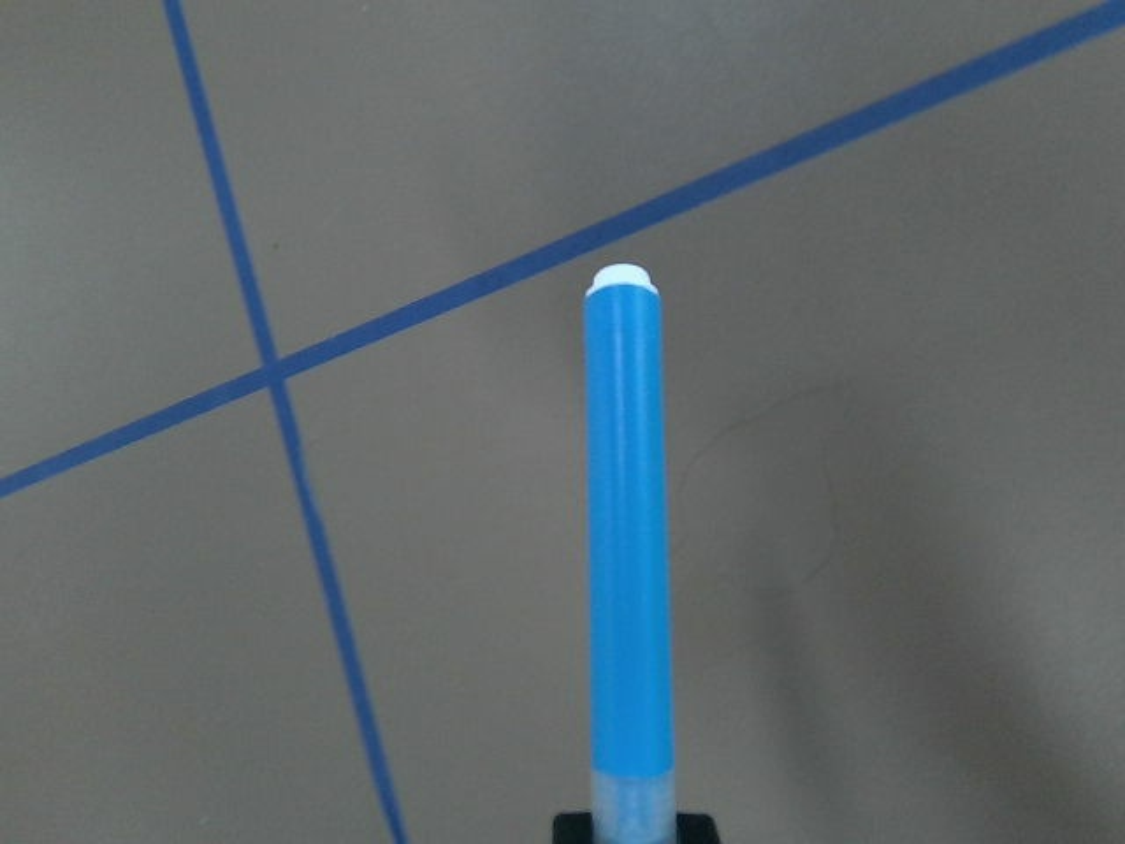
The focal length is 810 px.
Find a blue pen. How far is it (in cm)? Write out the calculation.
Pixel: (630, 632)
Edges: (590, 554), (666, 553)
Size in the image = √((666 − 590)² + (554 − 553)²) = 76 px
Real size ≈ 1.4 cm
Distance = focal length × real size / size in the image = 810 × 1.4 / 76 = 14.9 cm
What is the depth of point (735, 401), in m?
0.330
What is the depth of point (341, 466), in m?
0.388
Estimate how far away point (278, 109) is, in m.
0.391
